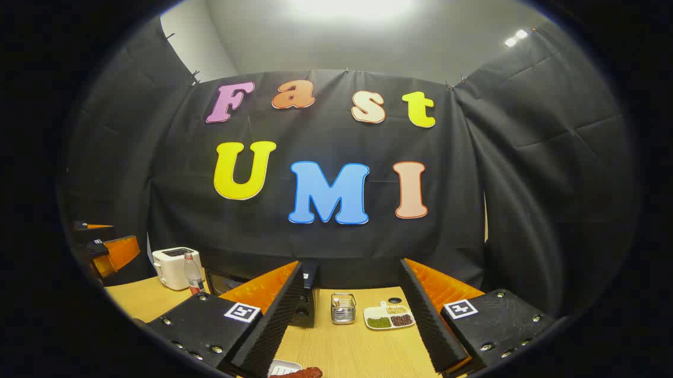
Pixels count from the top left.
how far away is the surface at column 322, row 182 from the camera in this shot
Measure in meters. 0.809 meters.
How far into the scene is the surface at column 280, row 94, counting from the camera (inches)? 35.0 inches.
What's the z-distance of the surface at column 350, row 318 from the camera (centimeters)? 45.3 centimeters.
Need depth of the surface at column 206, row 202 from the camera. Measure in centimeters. 79.4 centimeters.
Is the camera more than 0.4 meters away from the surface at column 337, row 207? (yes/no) Yes.
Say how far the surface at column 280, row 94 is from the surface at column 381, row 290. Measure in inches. 47.1 inches.
